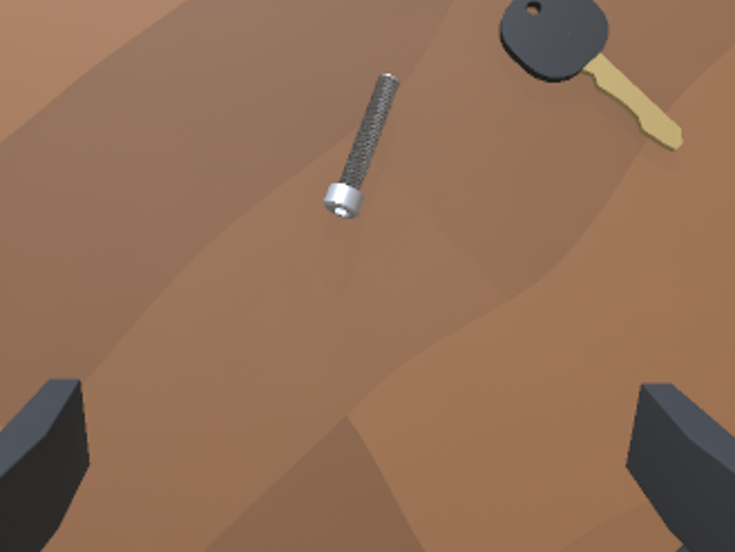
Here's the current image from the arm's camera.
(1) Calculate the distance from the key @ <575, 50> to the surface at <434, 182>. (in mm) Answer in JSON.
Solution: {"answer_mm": 51}
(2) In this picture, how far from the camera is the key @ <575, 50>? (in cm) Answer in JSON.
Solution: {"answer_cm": 20.3}
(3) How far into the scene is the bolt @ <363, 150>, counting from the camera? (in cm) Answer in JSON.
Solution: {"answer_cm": 18.9}
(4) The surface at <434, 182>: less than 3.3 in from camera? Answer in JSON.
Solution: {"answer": false}
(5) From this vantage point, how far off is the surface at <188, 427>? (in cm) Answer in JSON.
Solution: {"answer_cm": 17.9}
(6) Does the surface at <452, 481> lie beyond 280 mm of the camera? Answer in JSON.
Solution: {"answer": false}
